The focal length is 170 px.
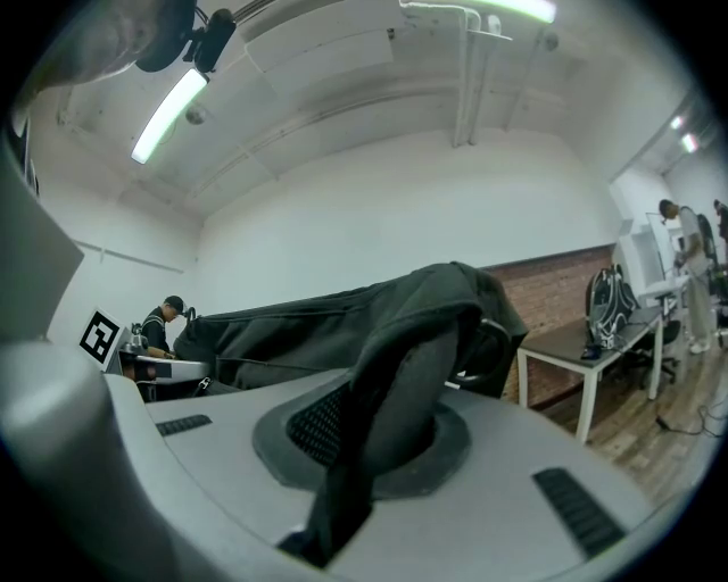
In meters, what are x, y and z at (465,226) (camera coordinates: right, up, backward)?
(0.792, 0.476, -1.189)

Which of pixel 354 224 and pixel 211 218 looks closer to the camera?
pixel 354 224

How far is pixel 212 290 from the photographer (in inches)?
72.35

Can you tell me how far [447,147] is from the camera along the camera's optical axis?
1281 millimetres

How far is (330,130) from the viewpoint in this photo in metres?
1.308

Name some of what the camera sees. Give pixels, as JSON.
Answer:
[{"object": "bag", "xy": [398, 387]}]

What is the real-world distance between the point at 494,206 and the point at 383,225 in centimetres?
95.2

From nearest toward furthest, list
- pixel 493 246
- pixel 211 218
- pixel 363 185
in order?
1. pixel 493 246
2. pixel 363 185
3. pixel 211 218

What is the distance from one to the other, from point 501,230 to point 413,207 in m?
0.739

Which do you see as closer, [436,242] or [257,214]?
[436,242]

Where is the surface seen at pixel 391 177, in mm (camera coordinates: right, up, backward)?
(244, 991, -1384)

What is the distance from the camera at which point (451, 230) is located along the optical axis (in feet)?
3.990

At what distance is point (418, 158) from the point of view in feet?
4.404

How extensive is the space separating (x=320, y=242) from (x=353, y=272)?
16.80 inches

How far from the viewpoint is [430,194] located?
4.208ft

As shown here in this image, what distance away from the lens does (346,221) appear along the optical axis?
1.440 meters

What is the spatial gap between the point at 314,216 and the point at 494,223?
157.5 cm

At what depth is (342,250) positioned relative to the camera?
1415mm
